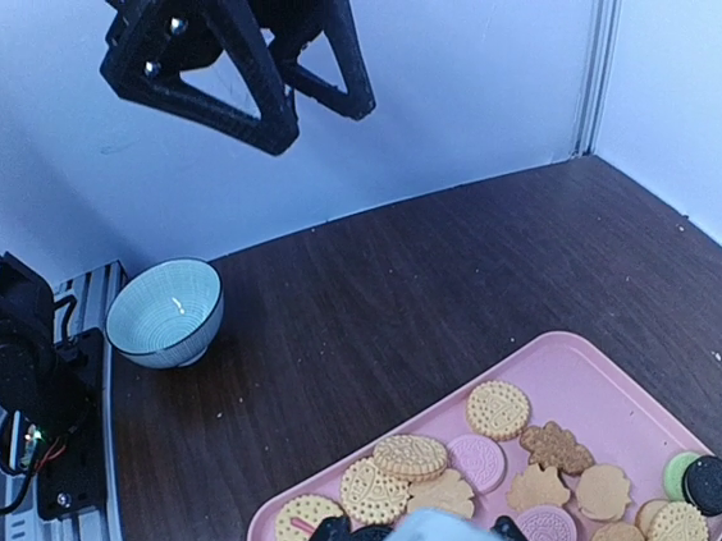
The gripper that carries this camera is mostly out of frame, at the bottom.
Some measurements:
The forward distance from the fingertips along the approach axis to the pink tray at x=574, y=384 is 8 in.
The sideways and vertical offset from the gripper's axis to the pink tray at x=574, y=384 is 5 in to the right and 4 in down.
